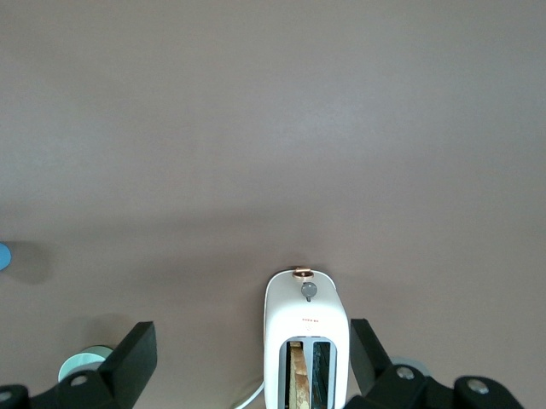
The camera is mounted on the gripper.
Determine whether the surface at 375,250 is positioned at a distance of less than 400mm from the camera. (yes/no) no
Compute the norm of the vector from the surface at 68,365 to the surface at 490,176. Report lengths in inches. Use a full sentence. Measured in 3D, the distance from the surface at 68,365 to the surface at 490,176 is 35.5in.
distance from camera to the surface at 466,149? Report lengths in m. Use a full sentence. The depth of the surface at 466,149 is 0.608m.
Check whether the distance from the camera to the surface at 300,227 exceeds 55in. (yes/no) no
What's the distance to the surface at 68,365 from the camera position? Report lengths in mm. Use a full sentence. From where the picture was taken, the surface at 68,365 is about 655mm away.
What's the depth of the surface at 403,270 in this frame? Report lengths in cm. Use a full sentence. Seen from the camera, the surface at 403,270 lies at a depth of 64.6cm.
